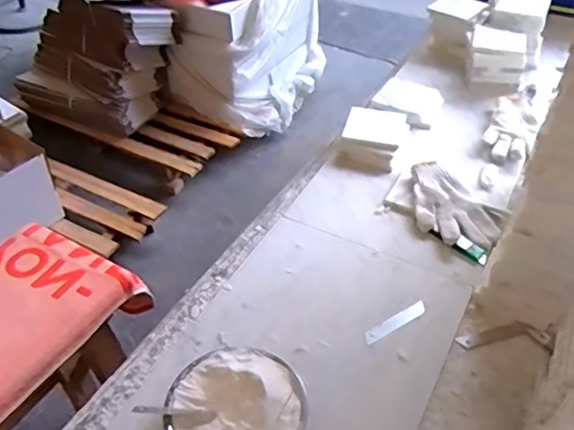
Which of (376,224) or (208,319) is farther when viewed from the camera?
(376,224)

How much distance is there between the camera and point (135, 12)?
82.96 inches

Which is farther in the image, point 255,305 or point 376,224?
point 376,224

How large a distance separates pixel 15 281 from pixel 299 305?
1.912 feet

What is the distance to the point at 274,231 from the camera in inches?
35.37

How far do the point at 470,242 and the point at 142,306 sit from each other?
639 mm

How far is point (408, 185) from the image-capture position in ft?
3.15

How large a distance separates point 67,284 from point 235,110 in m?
1.47

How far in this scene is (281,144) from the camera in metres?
2.58

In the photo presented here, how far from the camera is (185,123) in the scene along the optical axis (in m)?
2.51

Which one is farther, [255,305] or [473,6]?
[473,6]

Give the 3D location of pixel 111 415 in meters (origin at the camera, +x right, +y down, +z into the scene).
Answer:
(-0.203, 0.231, 0.672)

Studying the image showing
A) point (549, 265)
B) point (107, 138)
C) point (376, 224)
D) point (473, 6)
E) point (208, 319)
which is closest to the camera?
point (549, 265)

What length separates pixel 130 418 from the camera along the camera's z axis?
657mm

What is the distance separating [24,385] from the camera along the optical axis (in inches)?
36.26

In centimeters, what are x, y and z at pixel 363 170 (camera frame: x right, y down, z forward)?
(13.2, -7.8, 101.1)

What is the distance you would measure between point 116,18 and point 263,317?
1.71 meters

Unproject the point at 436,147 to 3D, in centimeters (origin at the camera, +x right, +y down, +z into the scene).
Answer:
(26.9, -12.1, 104.4)

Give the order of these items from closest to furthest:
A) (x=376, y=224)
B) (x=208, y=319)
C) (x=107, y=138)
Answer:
(x=208, y=319) < (x=376, y=224) < (x=107, y=138)

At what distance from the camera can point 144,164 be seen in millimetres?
2313

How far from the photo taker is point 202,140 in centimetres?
238.2

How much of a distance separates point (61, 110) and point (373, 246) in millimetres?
1881

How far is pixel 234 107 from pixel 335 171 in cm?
146.9
